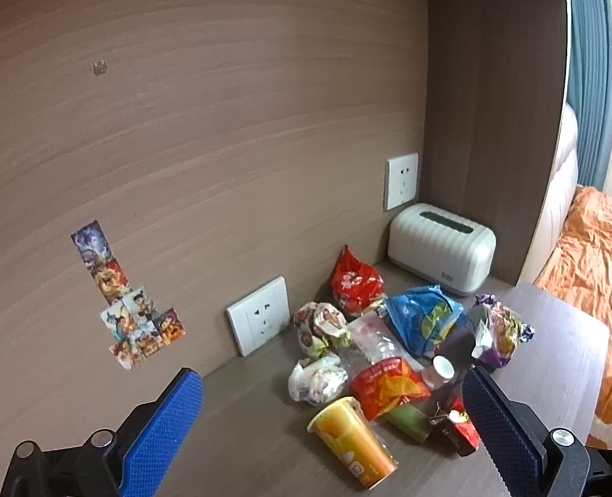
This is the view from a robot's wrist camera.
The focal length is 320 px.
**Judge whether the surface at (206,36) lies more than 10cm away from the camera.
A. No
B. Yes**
B

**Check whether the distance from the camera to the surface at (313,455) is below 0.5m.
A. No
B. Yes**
B

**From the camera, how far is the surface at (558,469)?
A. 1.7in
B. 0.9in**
A

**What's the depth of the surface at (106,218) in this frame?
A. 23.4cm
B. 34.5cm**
A

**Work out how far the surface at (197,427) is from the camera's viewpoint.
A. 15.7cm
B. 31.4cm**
B

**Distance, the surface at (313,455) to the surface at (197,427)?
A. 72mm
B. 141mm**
B

